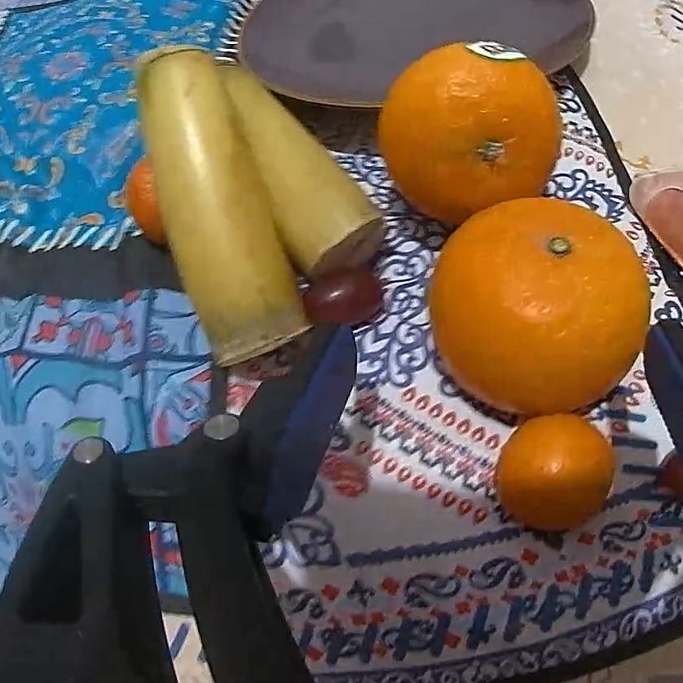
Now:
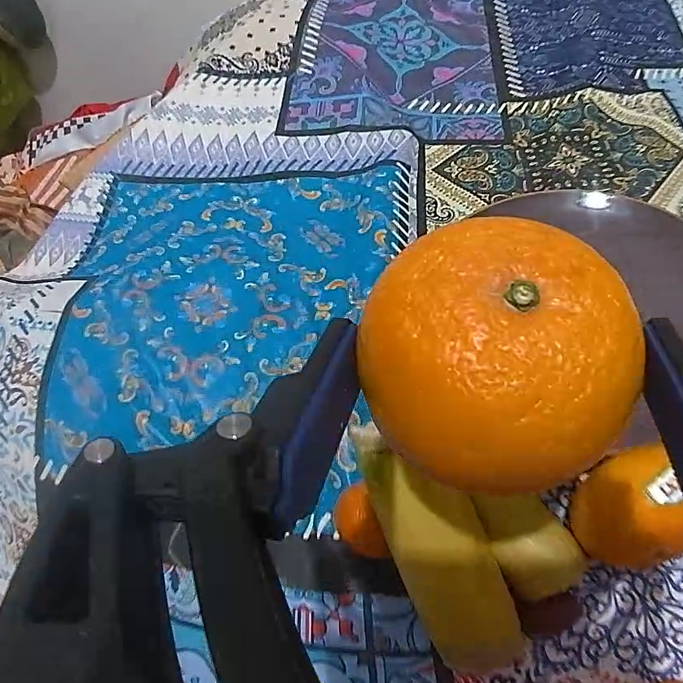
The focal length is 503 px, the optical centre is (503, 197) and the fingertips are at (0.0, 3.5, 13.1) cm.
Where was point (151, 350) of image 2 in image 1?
[11, 103]
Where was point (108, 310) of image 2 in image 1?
out of view
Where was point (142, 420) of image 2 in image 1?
out of view
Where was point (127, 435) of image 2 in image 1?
out of view
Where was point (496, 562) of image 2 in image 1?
[267, 207]
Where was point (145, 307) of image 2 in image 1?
[13, 74]
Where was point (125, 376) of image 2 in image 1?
out of view
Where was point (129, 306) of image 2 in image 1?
[0, 76]
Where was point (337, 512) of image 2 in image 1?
[128, 194]
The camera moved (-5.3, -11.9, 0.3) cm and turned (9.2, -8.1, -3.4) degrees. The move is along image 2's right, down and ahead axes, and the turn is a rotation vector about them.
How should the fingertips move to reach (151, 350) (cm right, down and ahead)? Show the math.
Same point in image 1: (11, 103)
Lens distortion: too large to triangulate
Estimated depth ≈ 21.3 cm
Right of the camera ≈ -19.0 cm
Down from the camera ≈ 8.3 cm
From the fingertips = (right, down, depth) - fingertips = (-19.0, 8.3, 21.3) - (0.0, 3.5, 13.1) = (-19.0, 4.8, 8.2) cm
Between the fingers? no
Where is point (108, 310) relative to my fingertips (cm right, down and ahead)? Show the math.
Same point in image 1: out of view, so can't triangulate
Estimated depth ≈ 21.6 cm
Right of the camera ≈ -22.6 cm
Down from the camera ≈ 6.5 cm
From the fingertips = (right, down, depth) - fingertips = (-22.6, 6.5, 21.6) - (0.0, 3.5, 13.1) = (-22.6, 3.0, 8.5) cm
Between the fingers? no
